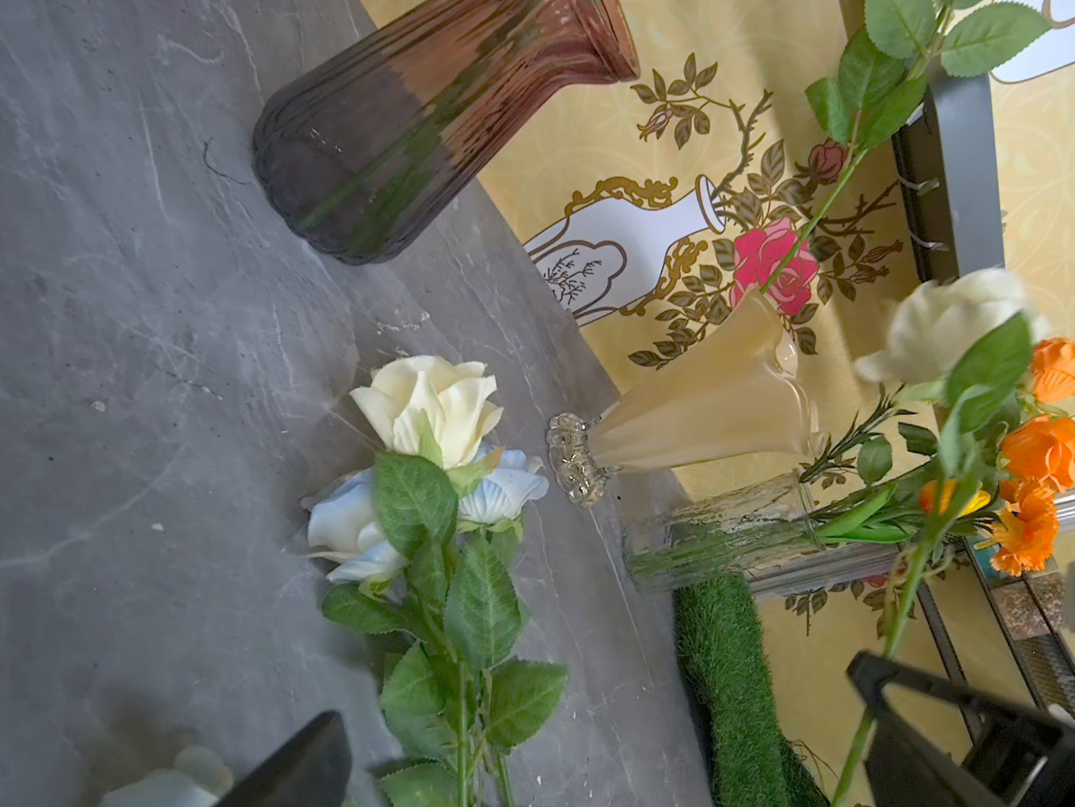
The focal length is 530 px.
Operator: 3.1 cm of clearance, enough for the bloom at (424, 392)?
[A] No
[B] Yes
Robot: [A]
